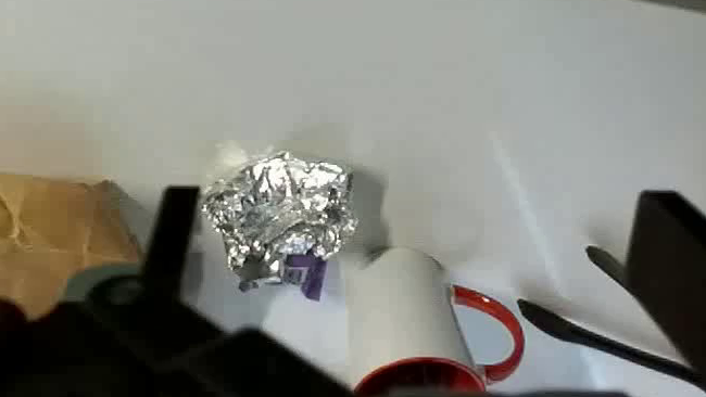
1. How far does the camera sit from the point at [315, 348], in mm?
662mm
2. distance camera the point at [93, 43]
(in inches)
18.2in
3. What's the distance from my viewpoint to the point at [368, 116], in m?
0.517m
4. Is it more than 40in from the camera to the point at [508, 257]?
no
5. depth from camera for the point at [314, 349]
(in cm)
66.2cm
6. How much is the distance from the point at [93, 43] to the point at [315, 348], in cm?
31.9cm
